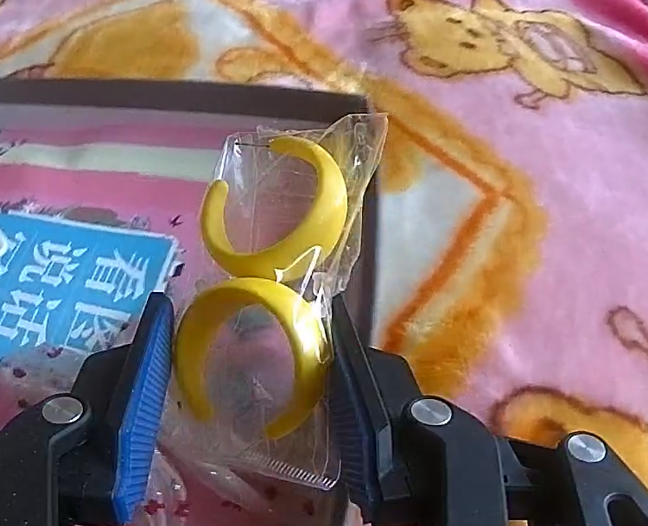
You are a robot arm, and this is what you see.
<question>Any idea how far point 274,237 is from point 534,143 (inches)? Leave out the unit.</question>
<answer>9.0</answer>
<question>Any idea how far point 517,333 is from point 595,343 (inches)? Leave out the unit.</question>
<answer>1.5</answer>
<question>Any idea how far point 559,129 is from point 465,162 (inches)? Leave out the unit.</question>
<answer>3.3</answer>
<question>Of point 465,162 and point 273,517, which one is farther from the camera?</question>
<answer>point 465,162</answer>
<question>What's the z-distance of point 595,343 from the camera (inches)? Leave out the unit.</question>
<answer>8.1</answer>
